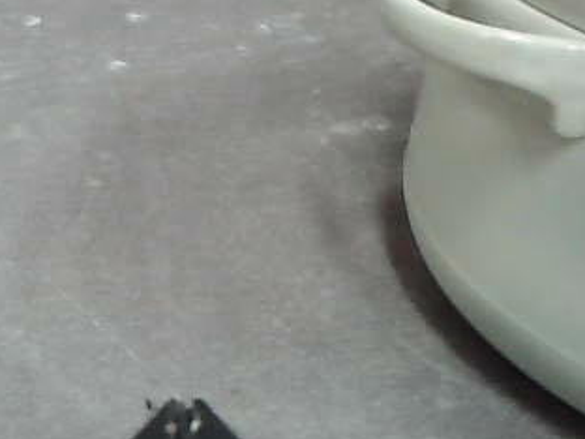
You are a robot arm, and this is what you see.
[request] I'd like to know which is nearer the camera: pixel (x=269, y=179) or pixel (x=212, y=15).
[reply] pixel (x=269, y=179)
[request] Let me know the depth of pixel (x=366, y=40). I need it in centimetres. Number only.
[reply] 52.7
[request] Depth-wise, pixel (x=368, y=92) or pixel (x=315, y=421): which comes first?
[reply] pixel (x=315, y=421)
